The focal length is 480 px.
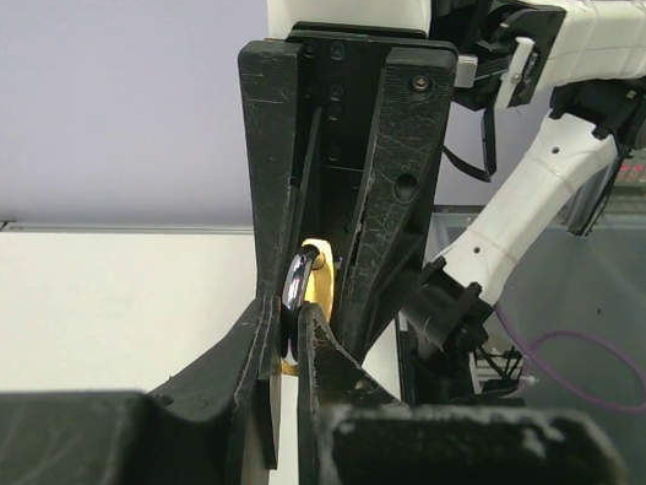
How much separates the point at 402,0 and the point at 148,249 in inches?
25.37

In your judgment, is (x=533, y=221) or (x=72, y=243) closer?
(x=533, y=221)

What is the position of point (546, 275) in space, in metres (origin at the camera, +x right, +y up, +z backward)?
(0.315, -0.047, -0.686)

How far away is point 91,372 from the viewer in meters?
0.569

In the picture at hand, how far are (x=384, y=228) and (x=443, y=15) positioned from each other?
11.0 cm

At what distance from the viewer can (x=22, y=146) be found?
2.434ft

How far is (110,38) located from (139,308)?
1.178 ft

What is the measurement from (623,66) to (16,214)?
3.008 ft

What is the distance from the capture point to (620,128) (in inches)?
17.19

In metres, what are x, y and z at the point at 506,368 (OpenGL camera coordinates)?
(0.220, -0.152, -0.576)

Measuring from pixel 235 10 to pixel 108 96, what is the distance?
0.230 meters

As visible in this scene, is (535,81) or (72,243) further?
(72,243)

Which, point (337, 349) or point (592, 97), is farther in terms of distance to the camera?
point (592, 97)

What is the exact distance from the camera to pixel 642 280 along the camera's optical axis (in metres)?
0.681

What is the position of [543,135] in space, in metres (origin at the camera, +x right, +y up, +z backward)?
(0.211, 0.102, -0.468)

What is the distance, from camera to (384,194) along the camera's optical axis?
16.0 centimetres

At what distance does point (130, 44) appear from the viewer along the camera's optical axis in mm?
628

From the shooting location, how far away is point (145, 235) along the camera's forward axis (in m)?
0.750

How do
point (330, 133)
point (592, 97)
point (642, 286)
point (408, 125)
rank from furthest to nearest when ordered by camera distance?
point (642, 286), point (592, 97), point (330, 133), point (408, 125)

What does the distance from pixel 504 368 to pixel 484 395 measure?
5.0 cm

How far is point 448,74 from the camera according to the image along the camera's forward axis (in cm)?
14.8

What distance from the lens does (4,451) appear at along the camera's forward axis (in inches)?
1.24

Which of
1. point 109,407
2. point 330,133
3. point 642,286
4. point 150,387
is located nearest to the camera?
point 109,407
